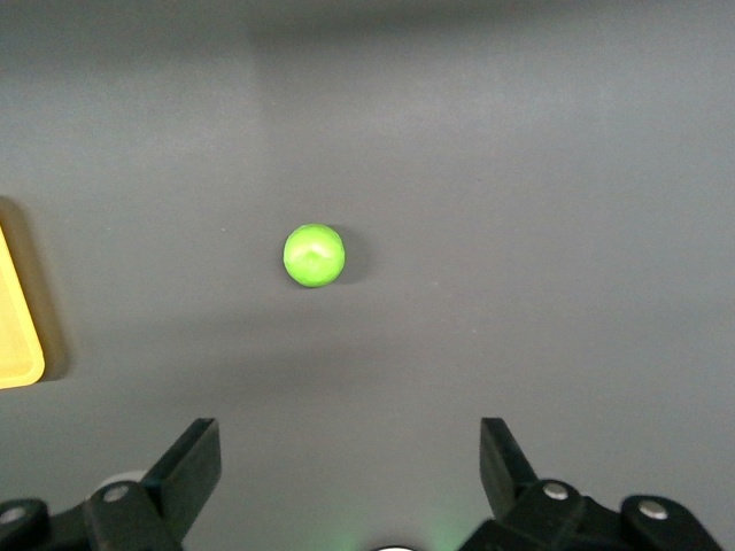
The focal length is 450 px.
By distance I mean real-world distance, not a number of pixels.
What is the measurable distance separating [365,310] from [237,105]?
311 mm

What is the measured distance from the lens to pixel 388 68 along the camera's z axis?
540mm

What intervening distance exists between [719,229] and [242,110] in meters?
0.640

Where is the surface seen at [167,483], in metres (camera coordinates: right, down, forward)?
(-0.053, 0.054, 0.116)

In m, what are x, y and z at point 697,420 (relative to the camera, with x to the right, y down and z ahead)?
(0.485, 0.213, 0.652)

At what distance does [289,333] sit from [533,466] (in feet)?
1.376

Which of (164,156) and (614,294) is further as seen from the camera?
(614,294)

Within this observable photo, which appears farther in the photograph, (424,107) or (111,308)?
(111,308)

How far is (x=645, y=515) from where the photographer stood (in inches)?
3.72

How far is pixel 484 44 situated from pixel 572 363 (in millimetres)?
443

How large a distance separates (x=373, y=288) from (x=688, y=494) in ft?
1.934

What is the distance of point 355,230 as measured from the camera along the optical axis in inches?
23.08

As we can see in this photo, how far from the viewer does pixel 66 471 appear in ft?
2.210

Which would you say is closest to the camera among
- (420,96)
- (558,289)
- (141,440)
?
(420,96)

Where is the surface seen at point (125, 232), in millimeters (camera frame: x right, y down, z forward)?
(-325, -60, 587)

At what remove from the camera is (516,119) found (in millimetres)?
553

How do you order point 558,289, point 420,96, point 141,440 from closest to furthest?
point 420,96, point 558,289, point 141,440

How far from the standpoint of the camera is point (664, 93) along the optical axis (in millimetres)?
545

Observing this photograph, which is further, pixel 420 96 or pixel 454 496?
pixel 454 496

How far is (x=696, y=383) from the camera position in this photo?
0.638m

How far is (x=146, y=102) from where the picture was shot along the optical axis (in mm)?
549

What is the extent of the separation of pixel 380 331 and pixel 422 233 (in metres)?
0.147

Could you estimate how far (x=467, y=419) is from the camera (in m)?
0.652
